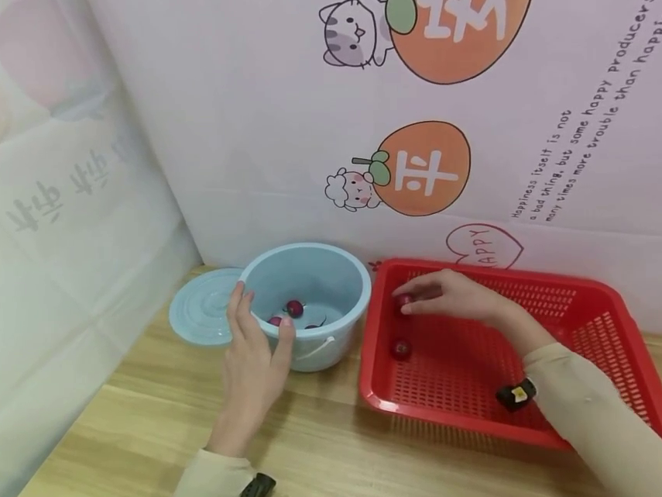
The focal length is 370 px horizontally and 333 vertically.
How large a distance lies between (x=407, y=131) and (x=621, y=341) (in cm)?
41.9

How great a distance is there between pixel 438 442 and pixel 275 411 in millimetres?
231

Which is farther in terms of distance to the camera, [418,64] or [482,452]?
[482,452]

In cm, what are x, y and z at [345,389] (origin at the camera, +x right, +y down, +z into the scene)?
(2.1, 24.1, 57.5)

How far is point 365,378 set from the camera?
475 mm

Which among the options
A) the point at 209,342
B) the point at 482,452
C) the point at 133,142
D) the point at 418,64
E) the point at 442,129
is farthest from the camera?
the point at 209,342

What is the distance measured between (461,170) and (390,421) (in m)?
0.399

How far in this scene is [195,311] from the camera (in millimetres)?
673

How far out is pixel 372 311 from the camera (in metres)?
0.539

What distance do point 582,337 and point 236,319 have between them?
0.519 meters

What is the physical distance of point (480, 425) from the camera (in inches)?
16.79

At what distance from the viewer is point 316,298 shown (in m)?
0.678

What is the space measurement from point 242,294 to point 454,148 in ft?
1.146

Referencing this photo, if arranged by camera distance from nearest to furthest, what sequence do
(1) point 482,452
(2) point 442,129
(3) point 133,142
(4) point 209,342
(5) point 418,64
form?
(5) point 418,64 → (2) point 442,129 → (1) point 482,452 → (3) point 133,142 → (4) point 209,342

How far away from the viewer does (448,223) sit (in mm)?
556

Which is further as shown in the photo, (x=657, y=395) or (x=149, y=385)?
(x=149, y=385)

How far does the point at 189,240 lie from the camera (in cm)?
74.5

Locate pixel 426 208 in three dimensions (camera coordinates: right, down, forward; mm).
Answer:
(138, -65, 542)

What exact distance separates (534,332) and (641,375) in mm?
163

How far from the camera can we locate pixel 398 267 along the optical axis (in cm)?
62.3

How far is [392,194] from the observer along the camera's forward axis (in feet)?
1.753

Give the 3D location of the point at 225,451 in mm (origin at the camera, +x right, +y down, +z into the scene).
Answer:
(-116, 246, 403)

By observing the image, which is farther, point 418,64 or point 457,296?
point 457,296
